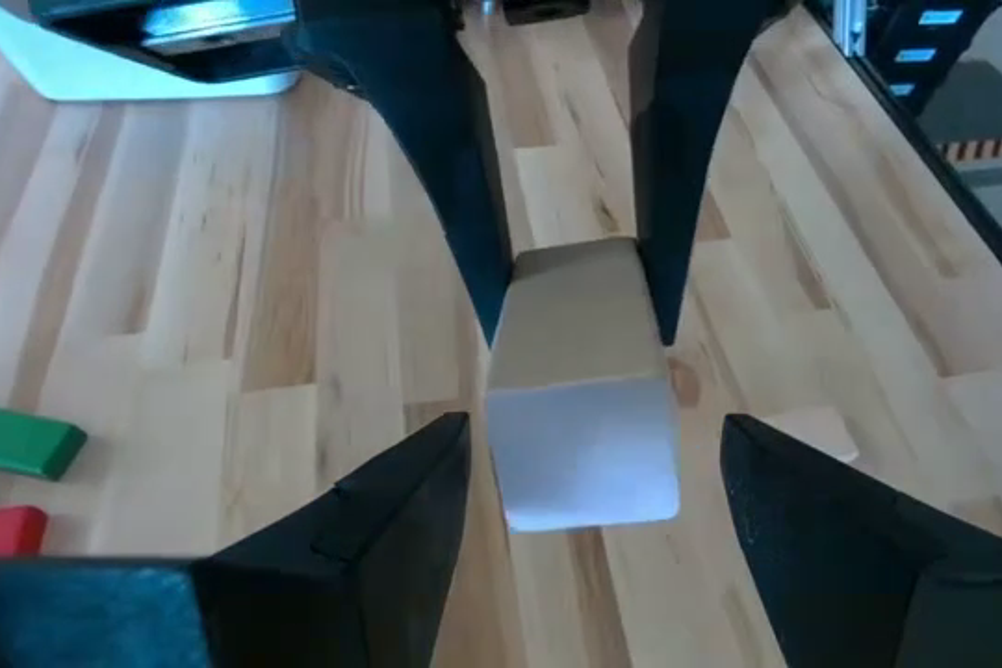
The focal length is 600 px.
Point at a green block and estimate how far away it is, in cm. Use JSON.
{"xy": [21, 444], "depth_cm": 27.4}
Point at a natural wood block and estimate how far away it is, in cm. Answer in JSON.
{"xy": [578, 392], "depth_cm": 9.0}
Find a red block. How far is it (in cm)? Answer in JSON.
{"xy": [0, 531], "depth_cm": 25.3}
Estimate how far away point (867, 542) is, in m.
0.068
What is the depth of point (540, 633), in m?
0.262
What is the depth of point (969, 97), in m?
2.135
